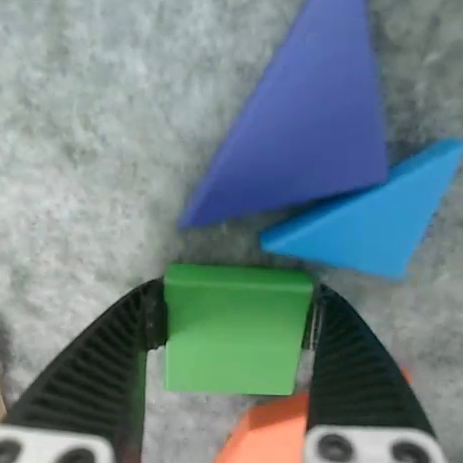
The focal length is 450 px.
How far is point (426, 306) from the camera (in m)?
0.122
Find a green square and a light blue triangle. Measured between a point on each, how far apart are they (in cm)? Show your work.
Green square: at (231, 334), depth ≈ 11.2 cm
Light blue triangle: at (370, 219), depth ≈ 10.2 cm
Gap across the image ≈ 4.3 cm
Depth gap = 11.2 - 10.2 = 1.0 cm
Total distance = sqrt(gap across the image^2 + depth gap^2) = sqrt(4.3^2 + 1.0^2) = 4.4 cm
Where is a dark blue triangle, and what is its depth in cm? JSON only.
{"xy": [306, 124], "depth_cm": 9.2}
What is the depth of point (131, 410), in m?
0.085
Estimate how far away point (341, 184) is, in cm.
9.8
